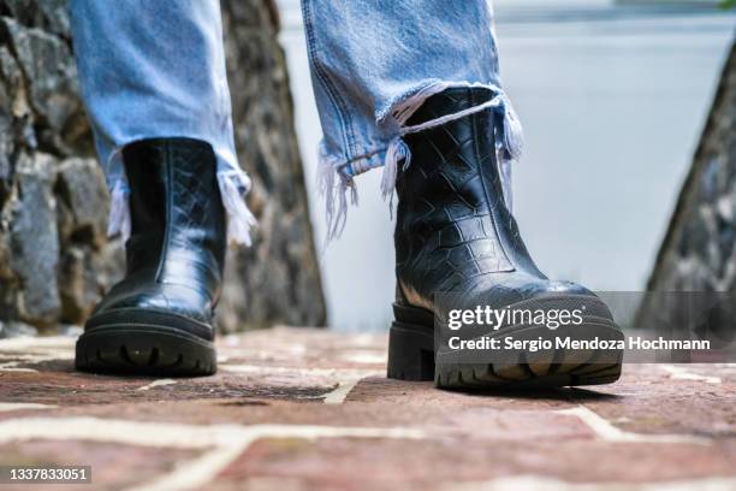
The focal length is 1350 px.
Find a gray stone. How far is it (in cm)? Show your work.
Position in the image: (36, 241)
Endpoints: (34, 157), (39, 324)
Apparent size = sqrt((39 - 34)**2 + (324 - 157)**2) = 167 px
Real size ~ 21.0 cm
Depth = focal length * real size / apparent size = 1350 * 21.0 / 167 = 169.8 cm
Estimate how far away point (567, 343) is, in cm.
98.9
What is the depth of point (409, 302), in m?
1.161
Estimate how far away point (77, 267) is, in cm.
185.2
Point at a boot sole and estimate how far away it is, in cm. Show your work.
Position in the image: (505, 372)
Endpoints: (390, 353), (621, 365)
Apparent size = sqrt((621 - 390)**2 + (365 - 353)**2) = 231 px
Real size ~ 17.4 cm
Depth = focal length * real size / apparent size = 1350 * 17.4 / 231 = 101.7 cm
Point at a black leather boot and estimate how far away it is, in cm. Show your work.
Position in the image: (475, 261)
Endpoints: (417, 110), (523, 384)
Apparent size = sqrt((523 - 417)**2 + (384 - 110)**2) = 294 px
Real size ~ 24.2 cm
Depth = focal length * real size / apparent size = 1350 * 24.2 / 294 = 111.1 cm
